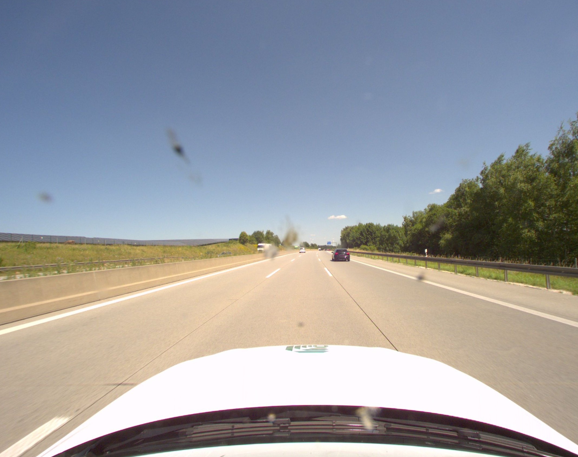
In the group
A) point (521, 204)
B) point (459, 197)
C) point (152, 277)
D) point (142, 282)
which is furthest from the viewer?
point (459, 197)

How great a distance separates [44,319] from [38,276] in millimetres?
1602

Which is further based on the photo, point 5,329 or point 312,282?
point 312,282

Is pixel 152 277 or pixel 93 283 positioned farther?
pixel 152 277

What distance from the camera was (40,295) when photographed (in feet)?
22.0

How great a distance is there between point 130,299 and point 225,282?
4.15 meters

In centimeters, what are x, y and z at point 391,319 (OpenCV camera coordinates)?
(216, 189, 529)

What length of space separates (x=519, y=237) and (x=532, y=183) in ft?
19.9

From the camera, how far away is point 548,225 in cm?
2248

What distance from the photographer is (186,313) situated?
6196 millimetres

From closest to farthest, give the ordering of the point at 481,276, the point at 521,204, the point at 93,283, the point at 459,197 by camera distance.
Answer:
the point at 93,283 → the point at 481,276 → the point at 521,204 → the point at 459,197

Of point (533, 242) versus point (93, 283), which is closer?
point (93, 283)

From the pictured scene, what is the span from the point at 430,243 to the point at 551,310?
39756 mm

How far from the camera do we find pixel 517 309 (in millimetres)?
5728

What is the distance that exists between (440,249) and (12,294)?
1812 inches

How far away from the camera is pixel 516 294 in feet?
24.6

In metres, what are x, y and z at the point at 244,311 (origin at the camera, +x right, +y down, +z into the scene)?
(-1.07, 2.02, 6.40)

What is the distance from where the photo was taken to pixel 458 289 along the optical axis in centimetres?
869

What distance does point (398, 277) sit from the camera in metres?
12.8

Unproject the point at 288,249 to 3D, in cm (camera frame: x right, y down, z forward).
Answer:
(3, 629, 7672)

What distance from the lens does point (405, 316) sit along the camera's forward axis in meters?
5.50

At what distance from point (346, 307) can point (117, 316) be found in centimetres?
538

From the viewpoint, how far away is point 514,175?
84.7ft
